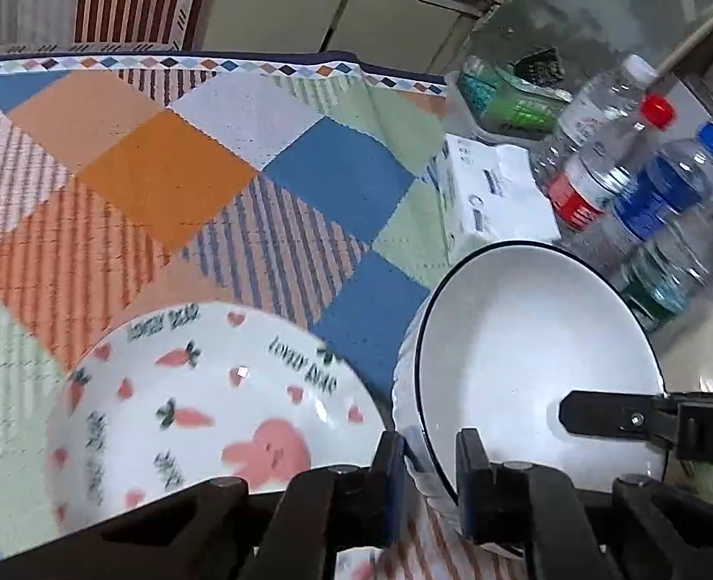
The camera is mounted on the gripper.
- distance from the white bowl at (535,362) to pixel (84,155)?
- 16.3 in
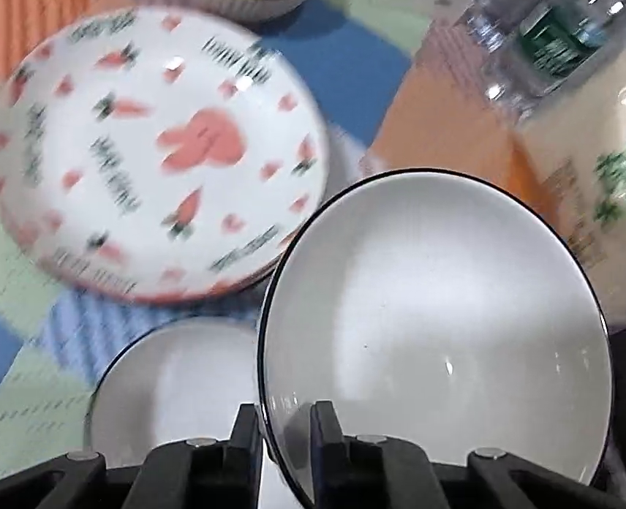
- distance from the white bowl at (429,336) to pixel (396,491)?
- 4.3 in
